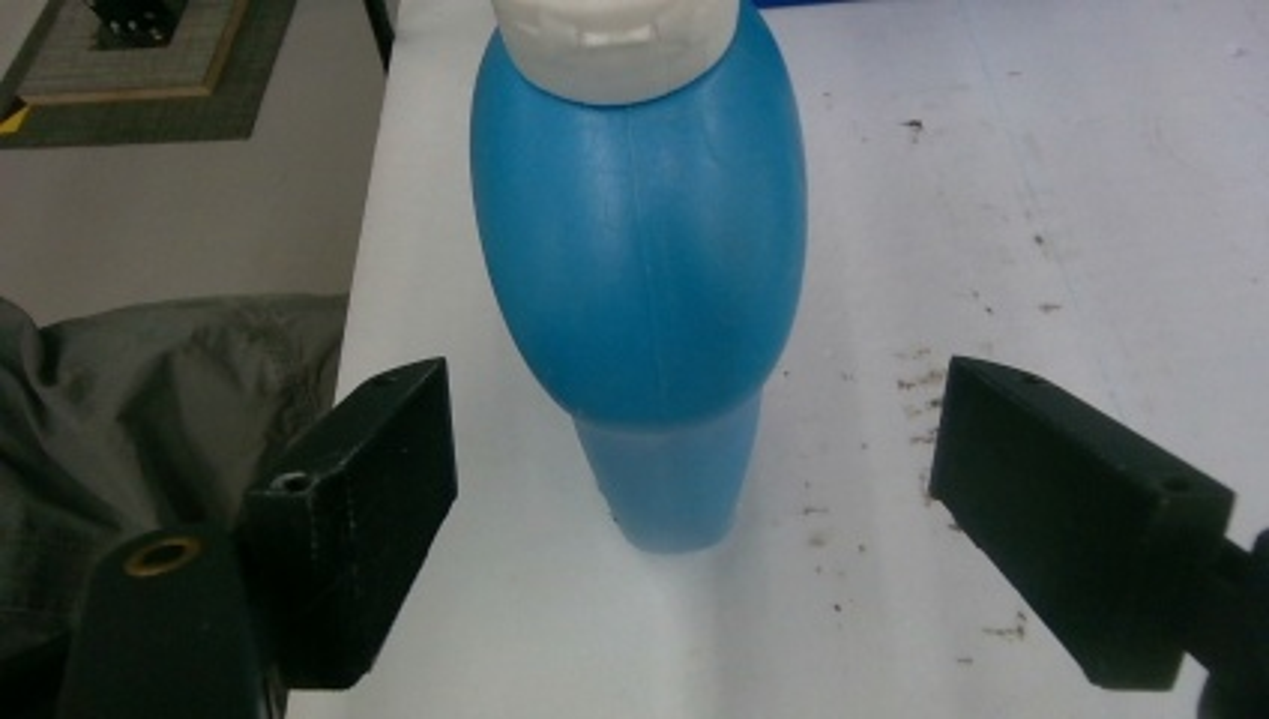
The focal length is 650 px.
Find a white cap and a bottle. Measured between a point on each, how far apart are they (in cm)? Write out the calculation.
White cap: pixel (600, 52), depth ≈ 8.3 cm
Bottle: pixel (641, 166), depth ≈ 9.2 cm
Offset in the image plane ≈ 1.3 cm
Depth offset = 9.2 - 8.3 = 0.9 cm
Total distance = √(offset in the image plane² + depth offset²) = √(1.3² + 0.9²) = 1.6 cm
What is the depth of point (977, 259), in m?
0.261
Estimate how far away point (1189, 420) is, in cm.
22.7
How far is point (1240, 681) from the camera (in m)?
0.060
